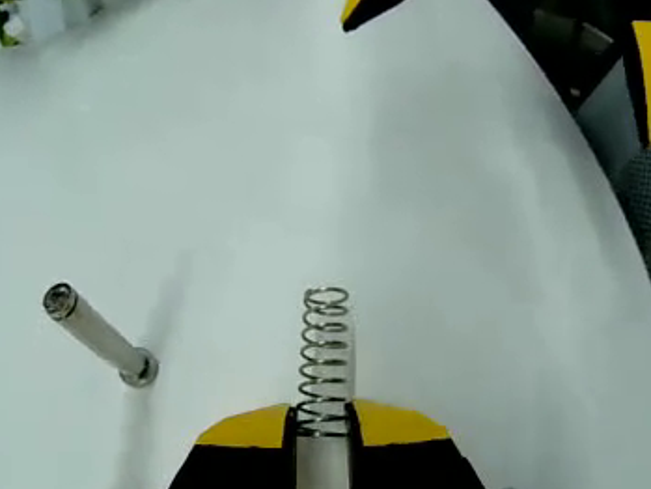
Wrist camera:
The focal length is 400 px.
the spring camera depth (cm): 15
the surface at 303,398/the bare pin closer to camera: bare pin
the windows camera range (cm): No windows visible.
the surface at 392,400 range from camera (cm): 14
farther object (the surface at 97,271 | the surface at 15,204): surface at 15,204
